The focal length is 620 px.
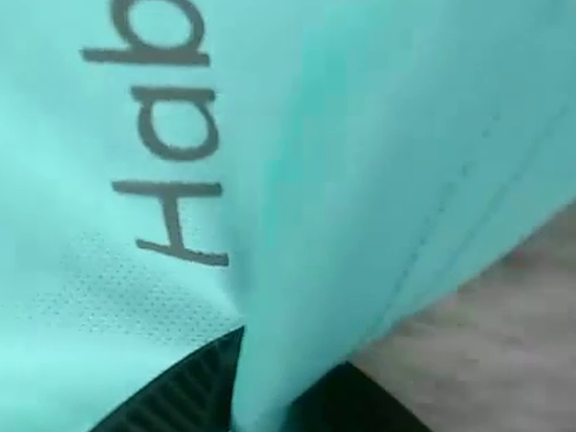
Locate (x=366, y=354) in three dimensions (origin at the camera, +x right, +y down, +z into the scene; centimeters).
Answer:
(1.7, 3.0, 13.5)

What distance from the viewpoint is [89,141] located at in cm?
11.1

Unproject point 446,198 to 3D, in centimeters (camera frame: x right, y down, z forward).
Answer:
(2.7, -0.3, 10.7)

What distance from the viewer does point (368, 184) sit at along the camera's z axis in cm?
10.6

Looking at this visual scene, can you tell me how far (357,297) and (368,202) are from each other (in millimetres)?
21

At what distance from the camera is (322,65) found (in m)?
0.099

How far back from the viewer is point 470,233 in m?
0.110

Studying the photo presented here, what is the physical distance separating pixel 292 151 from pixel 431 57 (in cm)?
2.7

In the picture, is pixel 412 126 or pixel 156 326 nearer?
pixel 412 126

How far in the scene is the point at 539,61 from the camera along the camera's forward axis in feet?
0.308

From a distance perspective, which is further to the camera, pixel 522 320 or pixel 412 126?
pixel 522 320

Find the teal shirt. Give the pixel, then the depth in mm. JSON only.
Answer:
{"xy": [317, 124], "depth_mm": 103}

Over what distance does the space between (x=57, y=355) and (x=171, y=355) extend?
2.5cm

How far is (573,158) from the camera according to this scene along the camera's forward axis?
10.1cm

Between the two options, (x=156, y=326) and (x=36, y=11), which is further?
(x=156, y=326)

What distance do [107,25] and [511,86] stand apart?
0.208 feet

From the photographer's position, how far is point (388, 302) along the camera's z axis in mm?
120

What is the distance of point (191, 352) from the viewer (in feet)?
0.430
